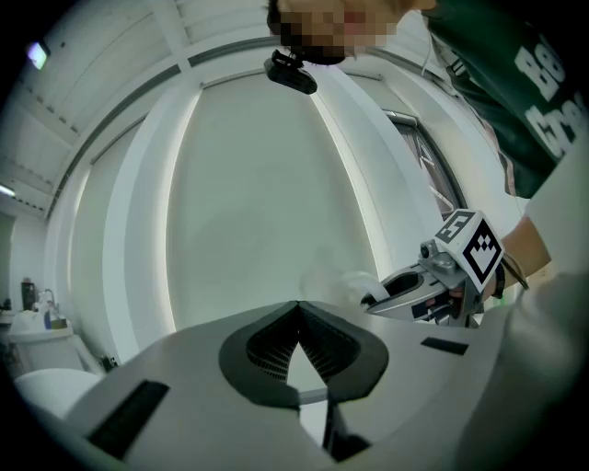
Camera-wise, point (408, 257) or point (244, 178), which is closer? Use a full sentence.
Between point (244, 178) and point (408, 257), the nearer to the camera turns out to be point (408, 257).
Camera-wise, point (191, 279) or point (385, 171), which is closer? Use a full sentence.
Between point (385, 171) and point (191, 279), the nearer to the camera turns out to be point (385, 171).
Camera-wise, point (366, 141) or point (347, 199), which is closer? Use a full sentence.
Between point (347, 199) and point (366, 141), the nearer to the camera turns out to be point (366, 141).
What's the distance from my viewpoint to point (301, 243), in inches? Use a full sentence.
The image puts point (301, 243) at a depth of 16.6 in.
